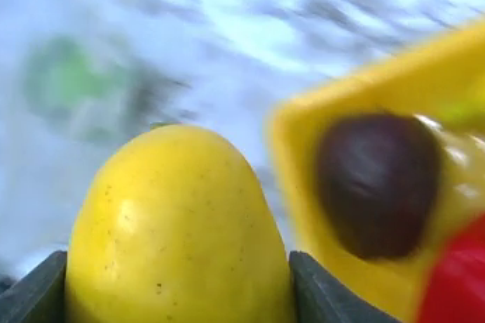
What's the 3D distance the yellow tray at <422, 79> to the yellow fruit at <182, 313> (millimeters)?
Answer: approx. 236 millimeters
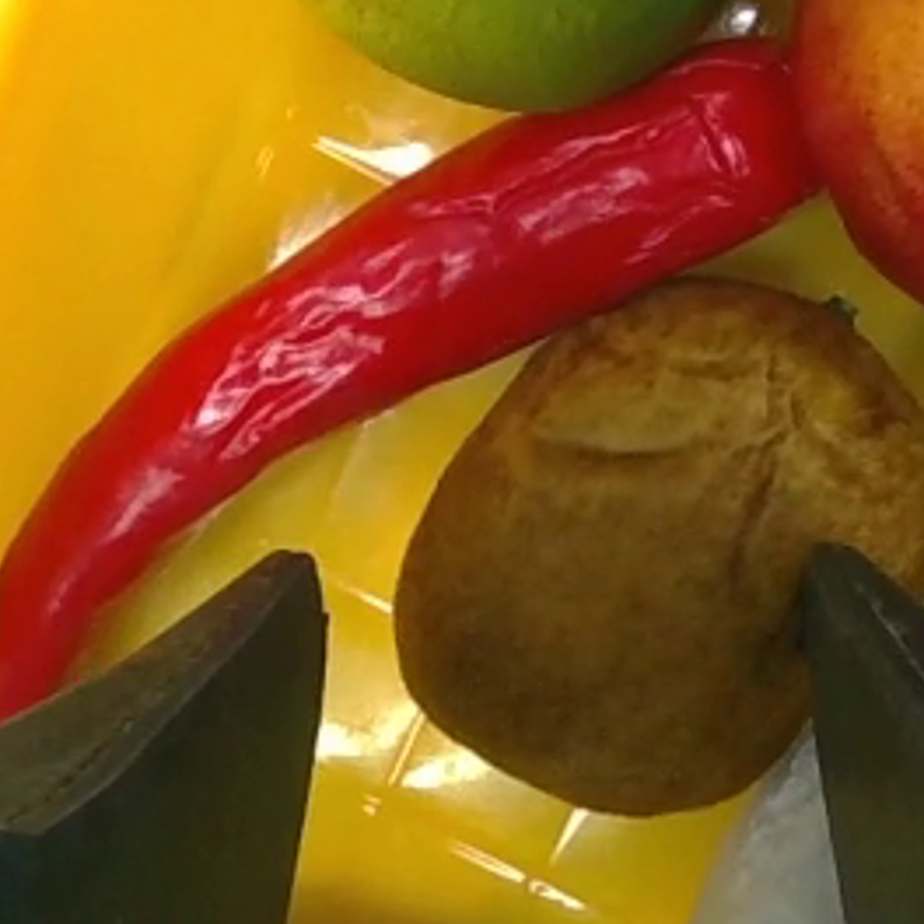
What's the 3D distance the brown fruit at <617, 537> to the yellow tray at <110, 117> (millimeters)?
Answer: approx. 71 millimeters
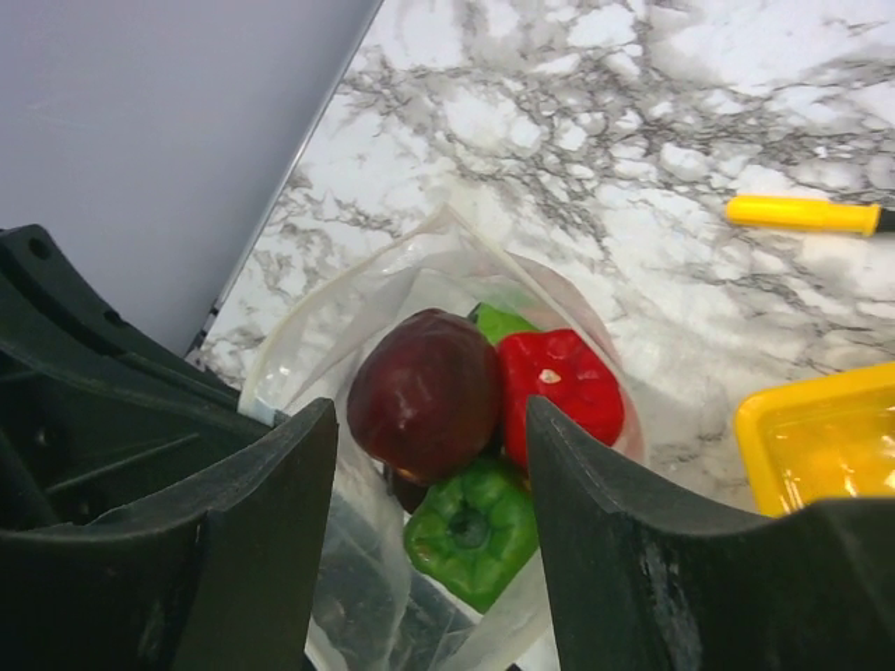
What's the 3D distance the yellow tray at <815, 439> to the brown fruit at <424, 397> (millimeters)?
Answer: approx. 234 millimeters
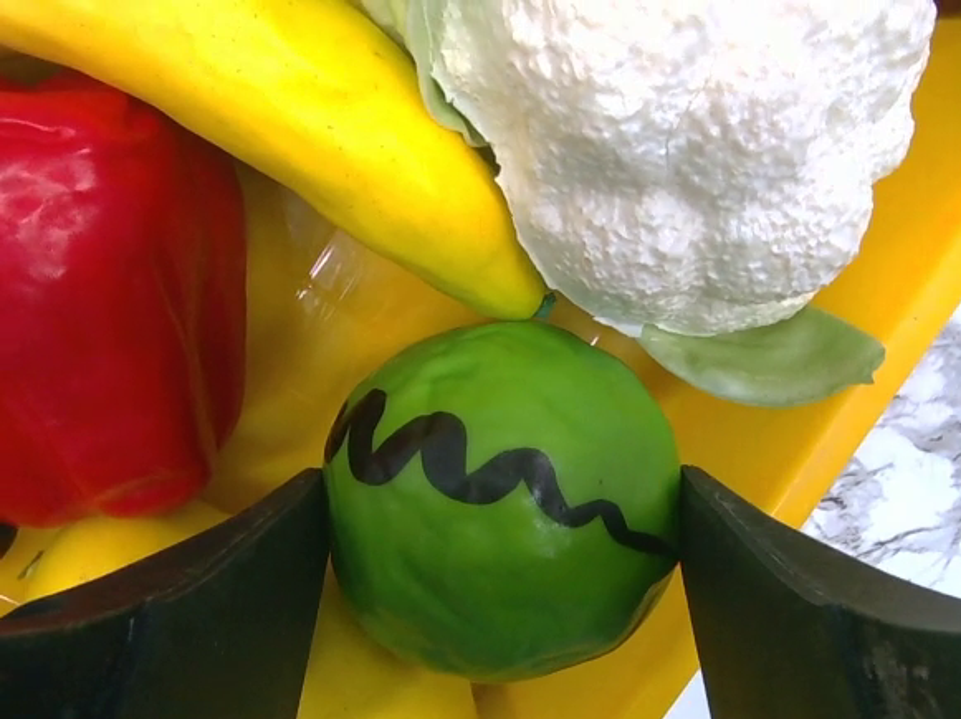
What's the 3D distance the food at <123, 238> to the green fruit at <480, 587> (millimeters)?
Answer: approx. 83 millimeters
